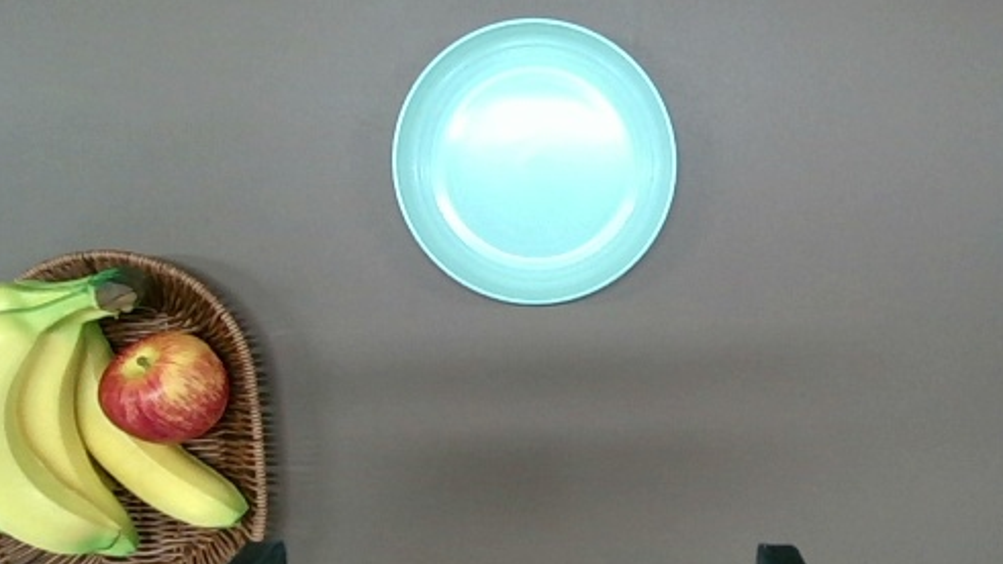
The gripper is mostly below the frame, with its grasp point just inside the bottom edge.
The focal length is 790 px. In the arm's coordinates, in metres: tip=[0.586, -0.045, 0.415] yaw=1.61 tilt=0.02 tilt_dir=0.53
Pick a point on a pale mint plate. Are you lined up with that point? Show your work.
Pale mint plate: at (534, 156)
Going straight down, the gripper lands at: (555, 288)
Gap right in the picture ~ -0.013 m
Gap up in the picture ~ 0.095 m
Picture right, in the arm's axes = (cos(yaw), sin(yaw)) = (cos(1.61), sin(1.61)) = (-0.039, 0.999)
Picture up, in the arm's axes = (-sin(yaw), cos(yaw)) = (-0.999, -0.039)
Move = gap right * picture right + gap up * picture up = -0.013 * (-0.039, 0.999) + 0.095 * (-0.999, -0.039) = (-0.094, -0.017) m
Target = tip + move = (0.586, -0.045) + (-0.094, -0.017) = (0.492, -0.062) m
Distance to move = sqrt((-0.094)**2 + (-0.017)**2) = 0.096 m
Lined up (within 0.02 m)? 0.096 >= 0.02, so no
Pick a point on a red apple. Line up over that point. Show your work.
Red apple: at (166, 385)
Going straight down, the gripper lands at: (555, 288)
Gap right in the picture ~ -0.256 m
Gap up in the picture ~ -0.050 m
Picture right, in the arm's axes = (cos(yaw), sin(yaw)) = (cos(1.61), sin(1.61)) = (-0.039, 0.999)
Picture up, in the arm's axes = (-sin(yaw), cos(yaw)) = (-0.999, -0.039)
Move = gap right * picture right + gap up * picture up = -0.256 * (-0.039, 0.999) + (-0.050) * (-0.999, -0.039) = (0.060, -0.254) m
Target = tip + move = (0.586, -0.045) + (0.060, -0.254) = (0.646, -0.299) m
Distance to move = sqrt(0.060**2 + (-0.254)**2) = 0.261 m
Lined up before moving (within 0.02 m)? 0.261 >= 0.02, so no
